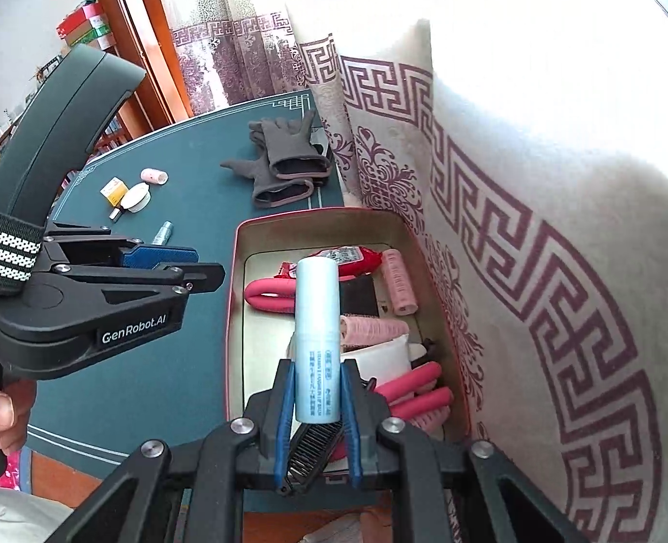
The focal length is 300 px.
Q1. Please tell me the depth of the spot at (387, 299) as seen from the camera.
A1. 31.2 cm.

Q2. Looking at this photo, what's the depth of the red tin at (230, 302)?
A2. 24.8 cm.

Q3. Say the depth of the spot at (439, 128).
A3. 10.8 cm.

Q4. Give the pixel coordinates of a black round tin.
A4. There isn't a black round tin in this view.

